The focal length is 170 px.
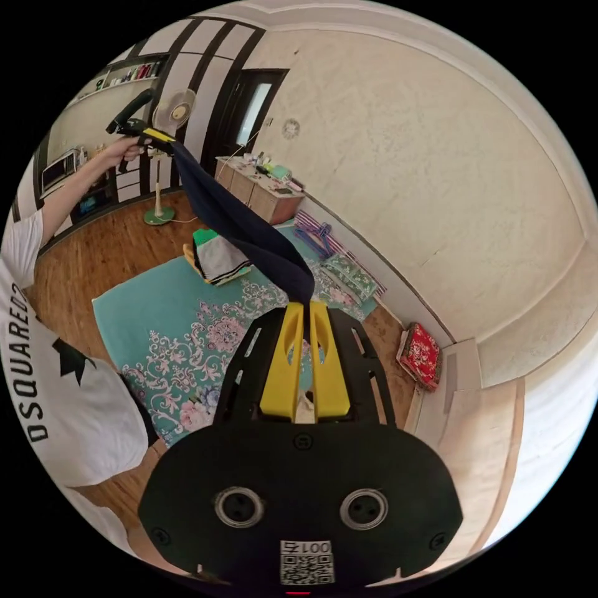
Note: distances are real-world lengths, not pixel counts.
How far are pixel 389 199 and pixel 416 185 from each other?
0.266m

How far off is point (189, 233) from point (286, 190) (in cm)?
127.2

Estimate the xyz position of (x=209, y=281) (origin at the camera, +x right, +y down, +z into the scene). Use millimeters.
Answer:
(-493, -125, 862)

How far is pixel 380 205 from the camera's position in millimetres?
1294

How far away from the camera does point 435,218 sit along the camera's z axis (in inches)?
41.48

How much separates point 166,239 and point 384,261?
2.395 meters

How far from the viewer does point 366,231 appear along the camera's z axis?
1.500m

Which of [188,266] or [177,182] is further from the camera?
[177,182]

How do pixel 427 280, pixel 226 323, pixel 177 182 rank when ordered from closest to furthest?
pixel 226 323 < pixel 427 280 < pixel 177 182

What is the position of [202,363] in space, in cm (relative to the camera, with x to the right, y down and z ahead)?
(-48.4, 28.5, 74.7)

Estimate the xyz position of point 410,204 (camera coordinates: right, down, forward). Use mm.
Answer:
(900, -827, 1131)

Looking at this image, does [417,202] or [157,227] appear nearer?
[417,202]

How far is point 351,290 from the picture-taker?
4.974 ft

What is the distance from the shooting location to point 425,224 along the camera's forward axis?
1.133 meters

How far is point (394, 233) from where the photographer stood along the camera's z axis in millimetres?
1349

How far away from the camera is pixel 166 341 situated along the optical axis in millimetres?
711

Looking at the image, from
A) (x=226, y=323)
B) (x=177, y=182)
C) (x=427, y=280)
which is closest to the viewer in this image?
(x=226, y=323)

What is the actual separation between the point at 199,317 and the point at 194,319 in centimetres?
2.7

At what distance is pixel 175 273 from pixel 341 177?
1582 millimetres

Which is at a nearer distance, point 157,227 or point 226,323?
point 226,323

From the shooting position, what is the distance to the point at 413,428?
101.2 cm

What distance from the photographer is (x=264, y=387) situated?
0.216 ft

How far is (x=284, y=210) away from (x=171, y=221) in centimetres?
154.2
